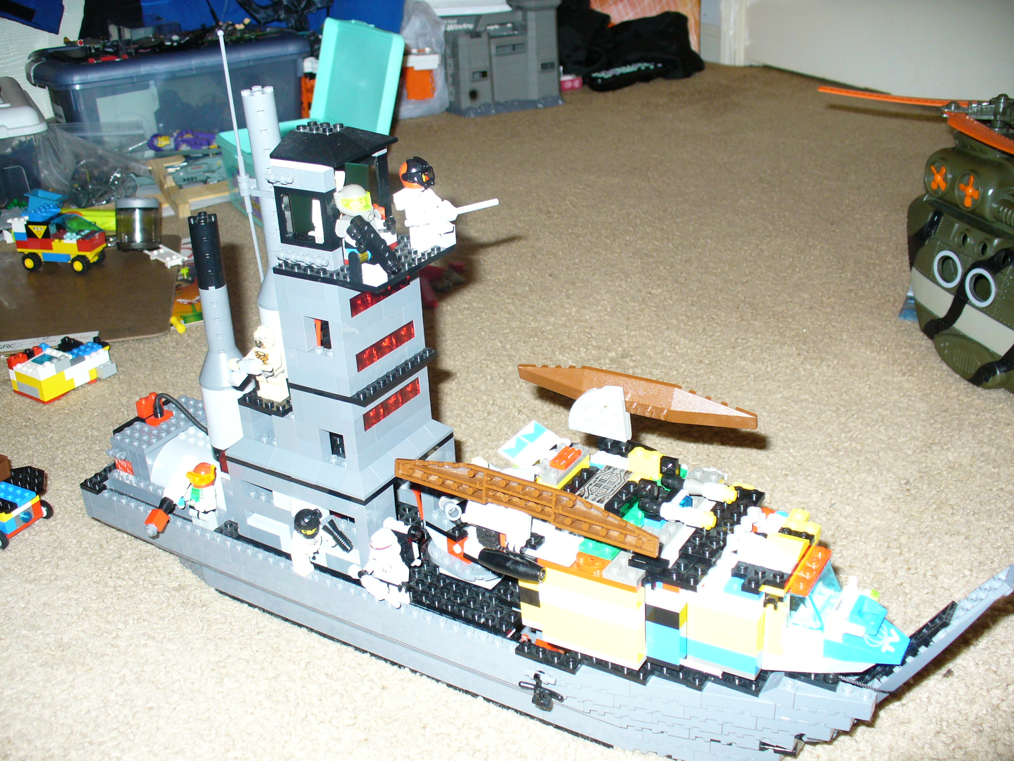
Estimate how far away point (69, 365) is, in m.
0.879
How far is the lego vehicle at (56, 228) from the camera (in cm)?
115.0
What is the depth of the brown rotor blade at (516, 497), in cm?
45.0
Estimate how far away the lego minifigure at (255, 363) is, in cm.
55.8
